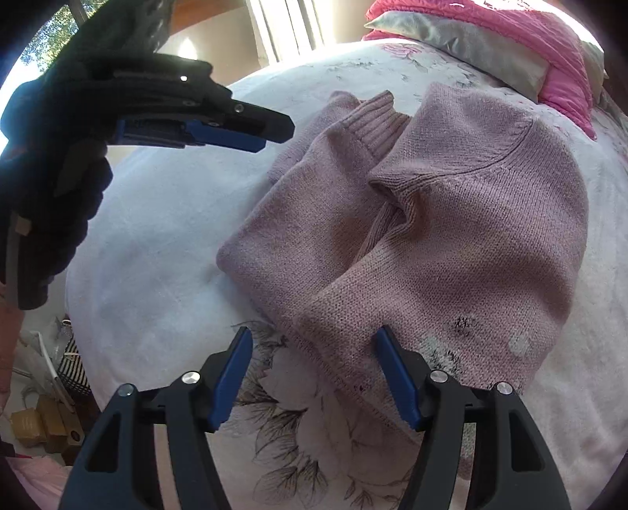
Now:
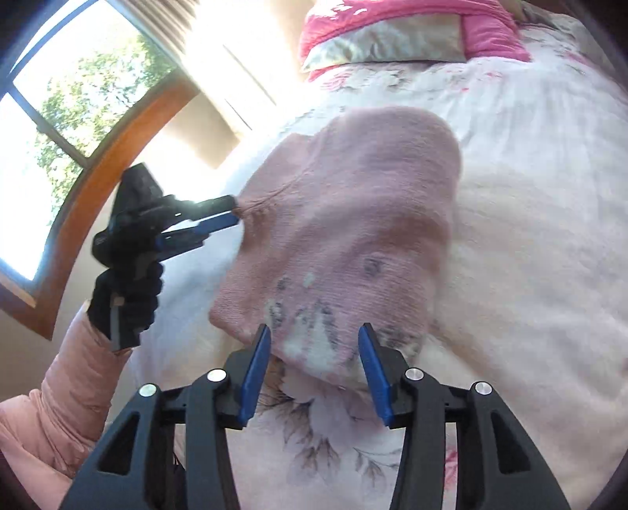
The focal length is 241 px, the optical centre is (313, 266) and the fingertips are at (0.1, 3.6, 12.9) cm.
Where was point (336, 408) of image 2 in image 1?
[335, 426]
